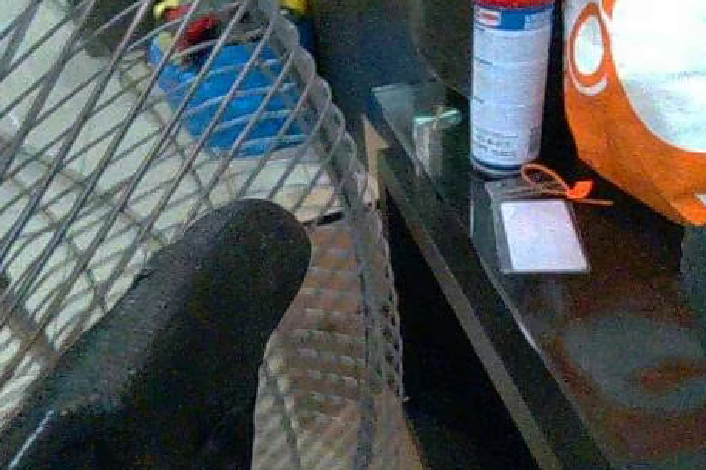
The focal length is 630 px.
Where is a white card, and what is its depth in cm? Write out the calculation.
Pixel: (539, 226)
Endpoints: (505, 235), (578, 235)
Span in the image = 578 - 505 = 73 px
Physical span ≈ 5.2 cm
Depth = focal length × physical span / span in the image = 630 × 5.2 / 73 = 44.9 cm
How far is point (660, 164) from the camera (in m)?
0.417
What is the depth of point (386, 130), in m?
0.646
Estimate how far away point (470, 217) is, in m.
0.485
